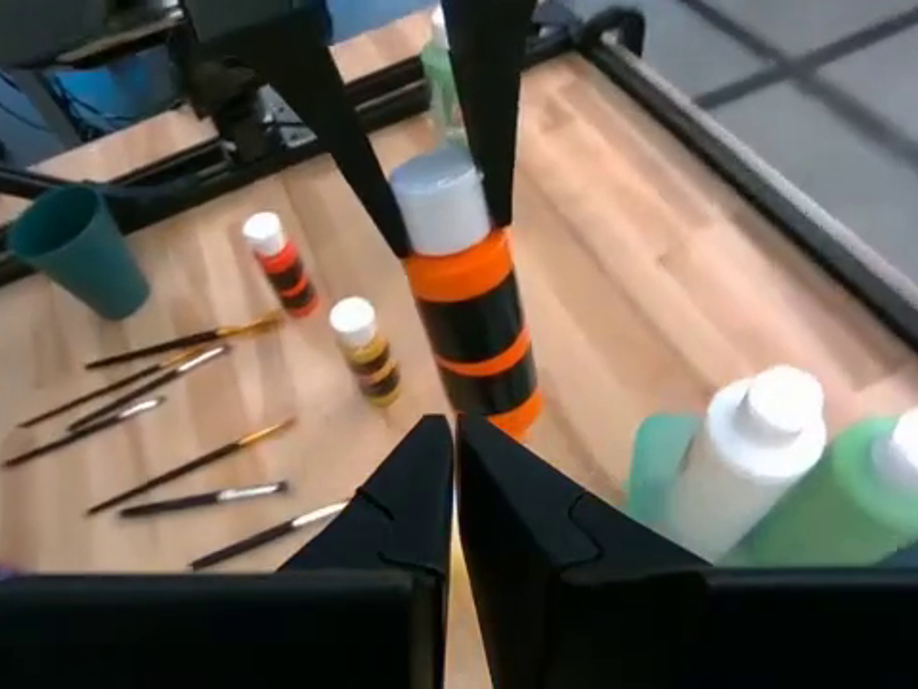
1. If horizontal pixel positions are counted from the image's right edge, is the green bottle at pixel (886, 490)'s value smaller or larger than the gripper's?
smaller
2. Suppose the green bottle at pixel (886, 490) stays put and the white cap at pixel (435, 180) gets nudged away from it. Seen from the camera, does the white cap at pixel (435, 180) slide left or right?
left
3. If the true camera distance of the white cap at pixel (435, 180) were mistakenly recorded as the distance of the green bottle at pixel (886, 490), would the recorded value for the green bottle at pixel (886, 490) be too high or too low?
too low
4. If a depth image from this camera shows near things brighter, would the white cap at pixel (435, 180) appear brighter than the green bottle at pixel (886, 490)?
yes
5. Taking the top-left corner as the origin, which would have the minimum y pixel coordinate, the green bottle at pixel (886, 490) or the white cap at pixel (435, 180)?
the white cap
